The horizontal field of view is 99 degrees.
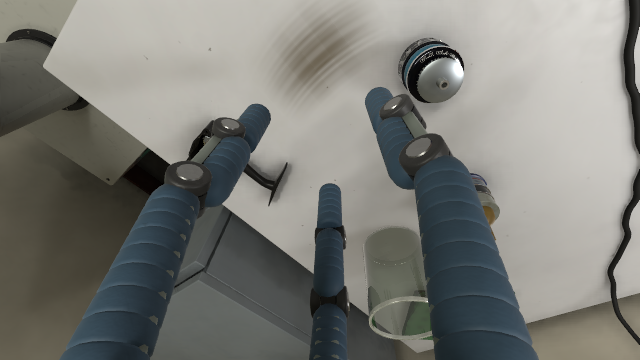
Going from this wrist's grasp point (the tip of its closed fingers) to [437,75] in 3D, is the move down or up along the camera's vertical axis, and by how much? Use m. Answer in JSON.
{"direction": "up", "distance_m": 0.060}

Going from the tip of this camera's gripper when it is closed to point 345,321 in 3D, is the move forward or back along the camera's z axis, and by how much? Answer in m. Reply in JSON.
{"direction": "back", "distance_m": 0.040}

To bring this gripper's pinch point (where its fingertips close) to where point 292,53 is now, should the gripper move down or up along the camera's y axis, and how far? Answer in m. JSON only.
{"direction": "up", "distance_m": 0.097}

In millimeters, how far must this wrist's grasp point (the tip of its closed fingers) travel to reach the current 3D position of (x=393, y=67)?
140

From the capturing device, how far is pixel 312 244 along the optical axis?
1.316ft

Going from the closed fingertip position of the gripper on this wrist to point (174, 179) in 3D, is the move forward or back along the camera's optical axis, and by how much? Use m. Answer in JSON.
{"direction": "back", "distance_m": 0.075}

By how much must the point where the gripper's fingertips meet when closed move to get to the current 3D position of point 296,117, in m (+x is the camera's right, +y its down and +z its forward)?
(-0.025, -0.046, 0.122)

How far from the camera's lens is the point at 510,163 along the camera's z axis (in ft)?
1.006

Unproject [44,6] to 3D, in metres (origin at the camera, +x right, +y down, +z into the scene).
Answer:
(-0.614, -0.387, 0.613)

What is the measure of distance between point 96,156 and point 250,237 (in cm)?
71.4

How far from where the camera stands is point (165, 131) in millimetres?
306

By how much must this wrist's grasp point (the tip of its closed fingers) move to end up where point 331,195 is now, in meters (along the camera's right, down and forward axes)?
(0.007, 0.029, 0.017)

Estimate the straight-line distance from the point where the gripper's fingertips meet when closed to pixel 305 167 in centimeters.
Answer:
15.9

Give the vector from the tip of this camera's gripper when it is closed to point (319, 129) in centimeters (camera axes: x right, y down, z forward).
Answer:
(-0.1, -3.5, 12.9)

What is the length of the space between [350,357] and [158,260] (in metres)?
0.520

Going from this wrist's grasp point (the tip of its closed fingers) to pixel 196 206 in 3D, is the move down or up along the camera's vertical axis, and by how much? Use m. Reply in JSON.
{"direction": "down", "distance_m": 0.028}

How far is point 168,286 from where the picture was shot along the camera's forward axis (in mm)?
69

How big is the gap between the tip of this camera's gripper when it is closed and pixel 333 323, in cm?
9.4

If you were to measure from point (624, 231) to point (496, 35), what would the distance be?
0.326 metres

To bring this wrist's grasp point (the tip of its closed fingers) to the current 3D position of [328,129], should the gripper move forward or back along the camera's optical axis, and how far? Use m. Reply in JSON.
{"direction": "forward", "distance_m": 0.128}
